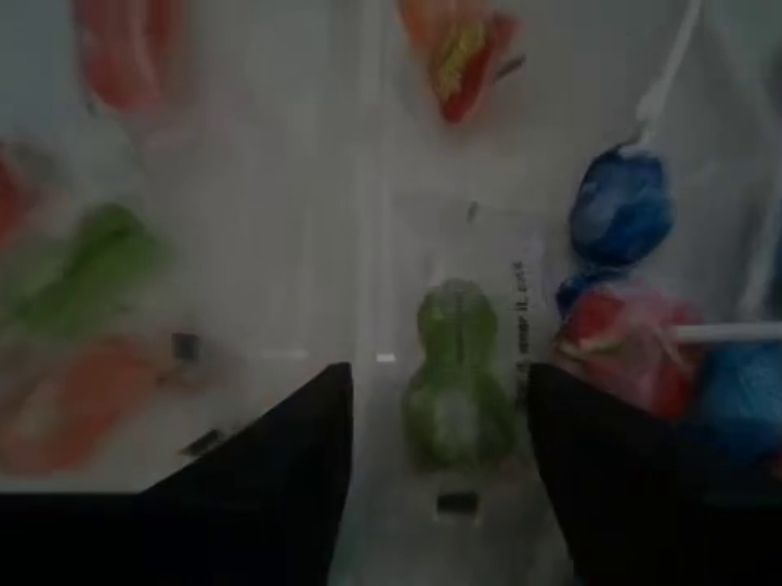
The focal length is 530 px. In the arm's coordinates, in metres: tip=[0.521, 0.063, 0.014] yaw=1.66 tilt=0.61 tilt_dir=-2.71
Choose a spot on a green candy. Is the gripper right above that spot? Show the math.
Green candy: pixel (458, 407)
Where the gripper would land: (451, 388)
Gap right in the image ≈ 0.001 m
Gap up in the image ≈ -0.004 m
Image right, in the arm's axes = (cos(yaw), sin(yaw)) = (cos(1.66), sin(1.66)) = (-0.089, 0.996)
Image up, in the arm's axes = (-sin(yaw), cos(yaw)) = (-0.996, -0.089)
Move = gap right × image right + gap up × image up = 0.001 × (-0.089, 0.996) + (-0.004) × (-0.996, -0.089) = (0.004, 0.001) m
Goal = tip + move = (0.521, 0.063) + (0.004, 0.001) = (0.525, 0.064) m
Distance to move = √(0.004² + 0.001²) = 0.004 m
Lined up (within 0.02 m)? 0.004 < 0.02, so yes
